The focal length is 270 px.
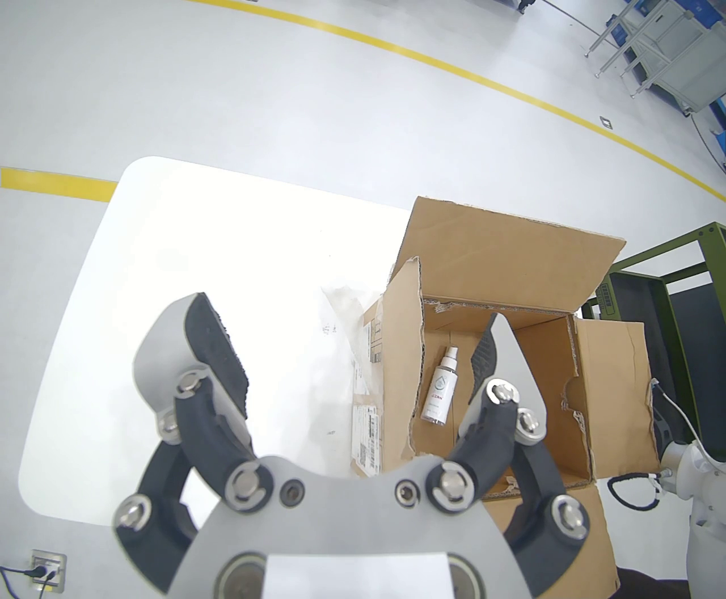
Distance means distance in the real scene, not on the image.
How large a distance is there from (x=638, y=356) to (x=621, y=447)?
134 millimetres

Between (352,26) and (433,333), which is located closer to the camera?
(433,333)

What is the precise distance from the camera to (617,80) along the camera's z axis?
2.426 metres

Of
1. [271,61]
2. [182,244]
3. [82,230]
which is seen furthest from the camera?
[271,61]

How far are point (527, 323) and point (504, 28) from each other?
3156 mm

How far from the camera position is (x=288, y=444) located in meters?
0.413

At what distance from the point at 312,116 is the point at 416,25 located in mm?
1327

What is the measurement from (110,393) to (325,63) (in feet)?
6.315

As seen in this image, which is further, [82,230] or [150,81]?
[150,81]

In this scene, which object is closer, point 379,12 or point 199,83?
point 199,83

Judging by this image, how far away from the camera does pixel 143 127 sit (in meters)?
1.157

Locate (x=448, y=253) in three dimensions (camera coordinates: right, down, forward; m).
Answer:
(0.110, -0.057, 0.313)

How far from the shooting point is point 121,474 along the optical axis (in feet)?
1.157

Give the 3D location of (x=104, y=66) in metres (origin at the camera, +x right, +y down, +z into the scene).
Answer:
(-1.234, -1.169, 1.185)

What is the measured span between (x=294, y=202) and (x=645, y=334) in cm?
128.7

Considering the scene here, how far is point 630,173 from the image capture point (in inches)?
77.55

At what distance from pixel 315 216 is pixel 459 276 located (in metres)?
0.315

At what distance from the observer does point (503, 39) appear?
2091 mm

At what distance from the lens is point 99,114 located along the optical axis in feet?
3.686

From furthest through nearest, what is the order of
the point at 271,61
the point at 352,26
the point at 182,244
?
1. the point at 352,26
2. the point at 271,61
3. the point at 182,244

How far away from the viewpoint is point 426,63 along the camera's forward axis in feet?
5.721

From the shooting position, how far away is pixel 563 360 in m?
0.402

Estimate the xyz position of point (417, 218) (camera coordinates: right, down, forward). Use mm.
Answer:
(67, -87, 280)
